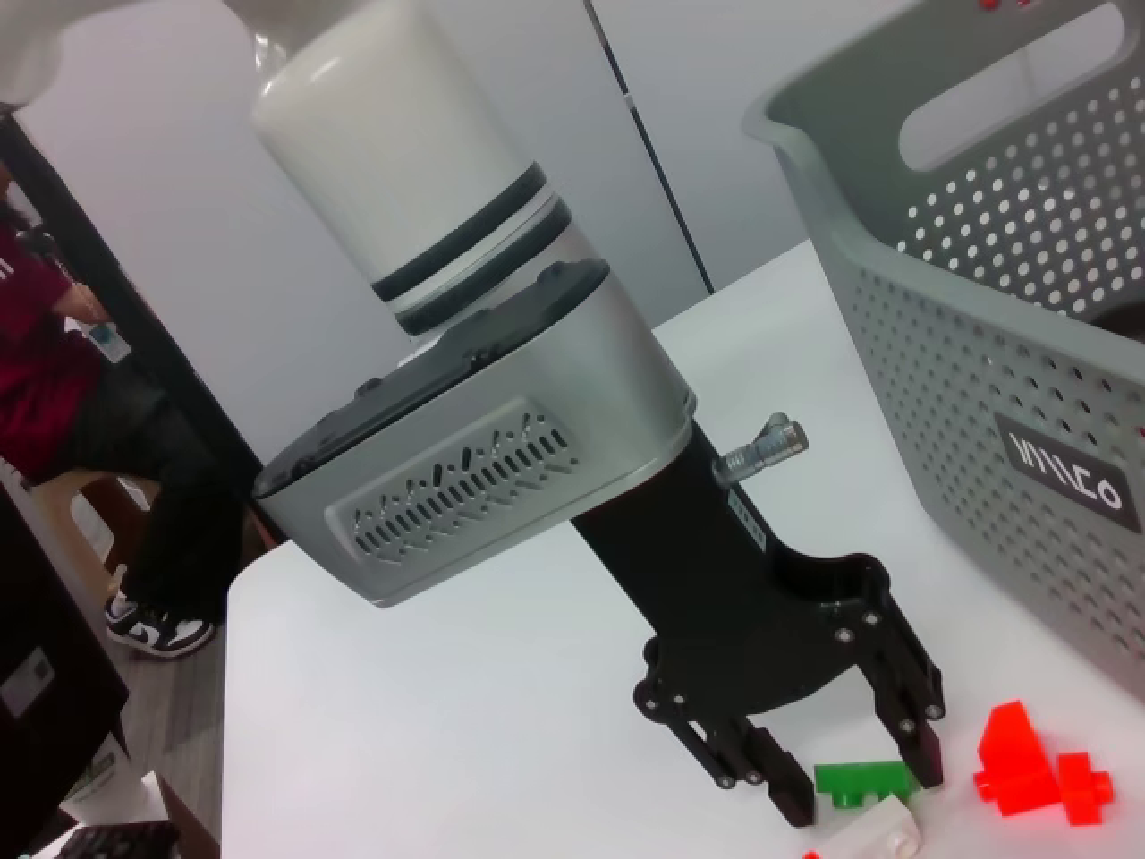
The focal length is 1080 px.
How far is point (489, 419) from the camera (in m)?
0.26
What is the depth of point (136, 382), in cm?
208.9
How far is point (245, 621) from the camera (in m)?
0.69
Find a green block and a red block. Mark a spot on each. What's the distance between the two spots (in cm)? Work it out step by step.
Green block: pixel (848, 782), depth ~ 37.3 cm
Red block: pixel (1015, 779), depth ~ 34.2 cm
Difference across the image ~ 4.6 cm
Depth difference = 37.3 - 34.2 = 3.1 cm
Straight-line distance = sqrt(difference across the image**2 + depth difference**2) = sqrt(4.6**2 + 3.1**2) = 5.5 cm
